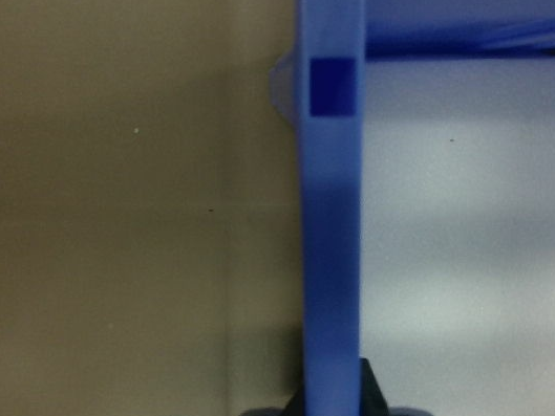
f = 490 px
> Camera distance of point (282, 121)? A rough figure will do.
22 cm
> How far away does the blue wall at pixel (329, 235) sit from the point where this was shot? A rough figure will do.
10 cm
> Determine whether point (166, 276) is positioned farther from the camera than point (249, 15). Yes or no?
yes
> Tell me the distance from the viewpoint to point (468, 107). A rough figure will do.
22 cm
